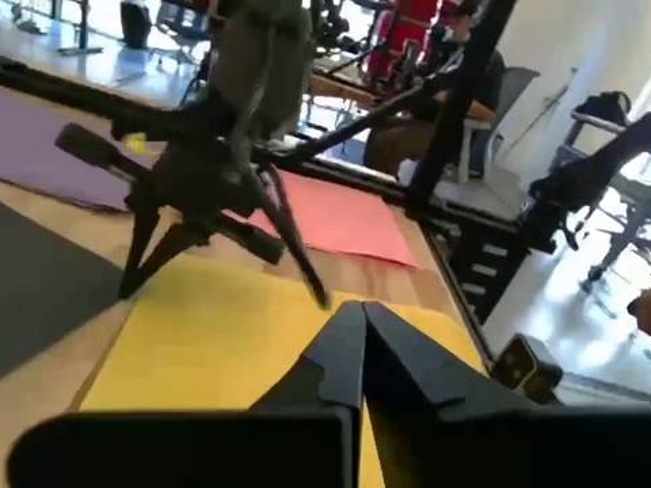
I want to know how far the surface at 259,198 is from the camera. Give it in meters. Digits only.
0.327
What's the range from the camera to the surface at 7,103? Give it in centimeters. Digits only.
61.8
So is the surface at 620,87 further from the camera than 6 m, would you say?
no
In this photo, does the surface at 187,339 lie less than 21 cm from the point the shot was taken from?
no
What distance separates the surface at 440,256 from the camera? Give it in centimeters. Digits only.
63.0
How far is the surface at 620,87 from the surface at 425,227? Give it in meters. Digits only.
4.066
